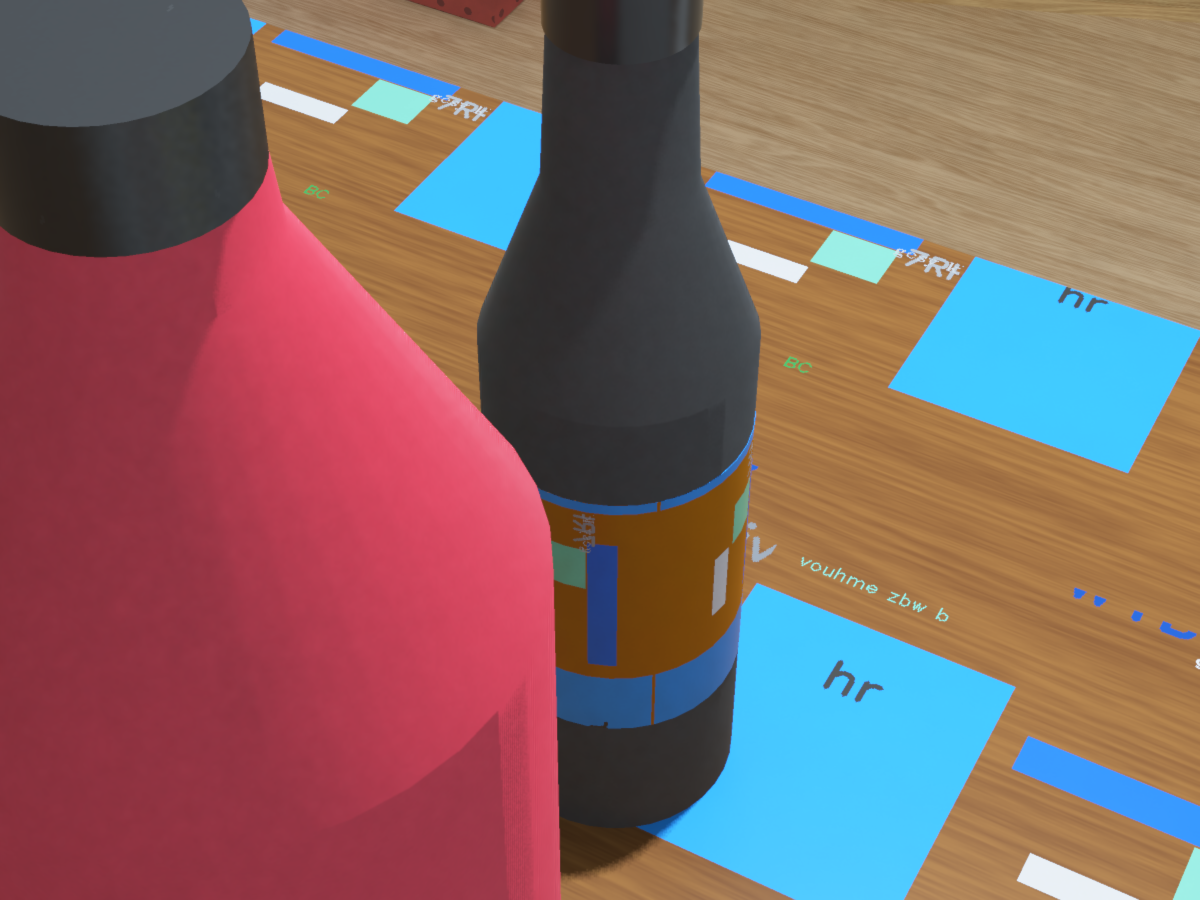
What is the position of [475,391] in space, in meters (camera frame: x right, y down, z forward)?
(-0.038, -0.018, 0.626)

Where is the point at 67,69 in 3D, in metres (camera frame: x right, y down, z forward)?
(-0.052, -0.037, 0.203)

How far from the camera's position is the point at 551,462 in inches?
16.88

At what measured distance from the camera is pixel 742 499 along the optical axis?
0.457 m

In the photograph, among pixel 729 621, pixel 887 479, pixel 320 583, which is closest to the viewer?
pixel 320 583

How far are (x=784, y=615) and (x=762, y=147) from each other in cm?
147.5

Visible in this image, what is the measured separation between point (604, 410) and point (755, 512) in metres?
0.182

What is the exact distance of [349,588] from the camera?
0.230m

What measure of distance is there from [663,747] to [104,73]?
317 mm

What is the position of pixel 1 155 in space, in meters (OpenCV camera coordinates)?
(-0.058, -0.029, 0.202)

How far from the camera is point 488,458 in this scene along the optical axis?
256mm

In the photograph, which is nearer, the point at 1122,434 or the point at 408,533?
the point at 408,533

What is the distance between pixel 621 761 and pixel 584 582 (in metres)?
0.064

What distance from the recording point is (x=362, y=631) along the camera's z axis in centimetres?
23.2

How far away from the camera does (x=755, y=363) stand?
0.433 metres

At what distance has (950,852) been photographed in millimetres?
508

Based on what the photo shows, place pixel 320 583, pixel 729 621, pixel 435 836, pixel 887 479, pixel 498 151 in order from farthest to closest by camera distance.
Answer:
pixel 498 151
pixel 887 479
pixel 729 621
pixel 435 836
pixel 320 583

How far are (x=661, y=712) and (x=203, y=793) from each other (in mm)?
263

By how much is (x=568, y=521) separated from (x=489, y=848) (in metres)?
0.181

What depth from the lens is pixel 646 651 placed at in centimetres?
46.7

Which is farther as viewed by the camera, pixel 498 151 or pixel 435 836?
pixel 498 151

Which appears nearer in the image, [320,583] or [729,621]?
[320,583]

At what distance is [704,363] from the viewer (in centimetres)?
41.7
